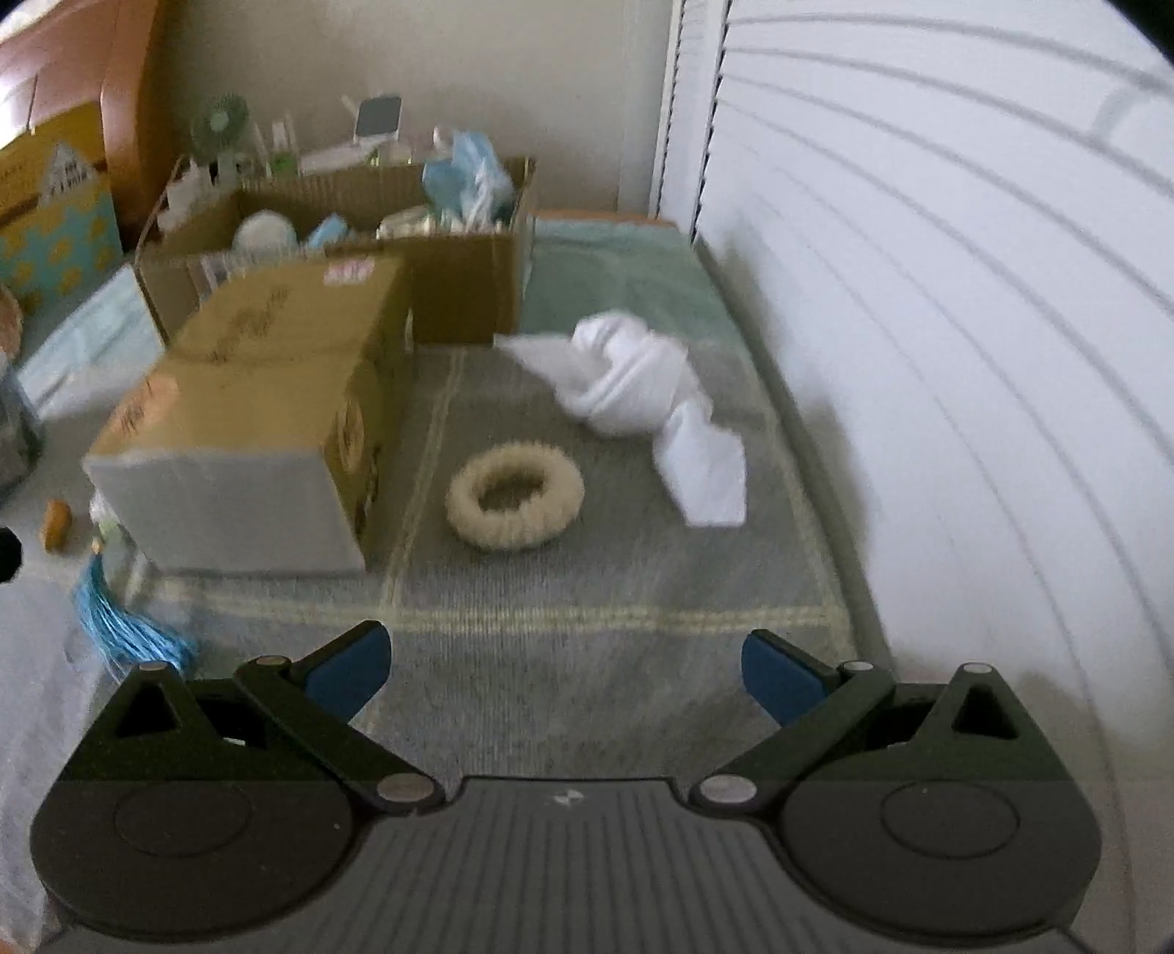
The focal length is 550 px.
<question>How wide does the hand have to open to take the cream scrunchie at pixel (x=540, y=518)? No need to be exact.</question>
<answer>About 5 centimetres across.</answer>
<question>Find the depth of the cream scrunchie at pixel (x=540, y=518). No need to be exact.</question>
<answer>That's 17 centimetres.</answer>
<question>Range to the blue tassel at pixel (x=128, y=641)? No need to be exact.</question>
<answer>14 centimetres from the camera.</answer>
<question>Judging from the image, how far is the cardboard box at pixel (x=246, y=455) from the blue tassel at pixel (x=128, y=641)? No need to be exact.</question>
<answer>Approximately 9 centimetres.</answer>
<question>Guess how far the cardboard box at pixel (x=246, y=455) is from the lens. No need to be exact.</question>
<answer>The depth is 13 centimetres.</answer>
